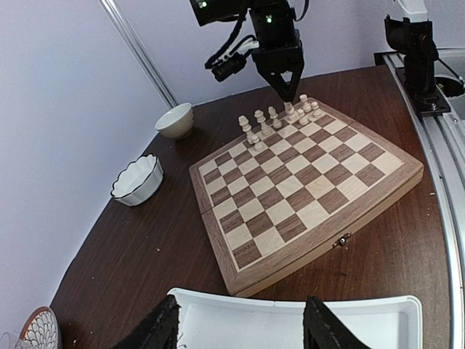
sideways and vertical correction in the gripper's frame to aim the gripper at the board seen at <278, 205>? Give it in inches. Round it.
Right 2in, down 3in
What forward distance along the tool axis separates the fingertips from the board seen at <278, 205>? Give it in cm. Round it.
21cm
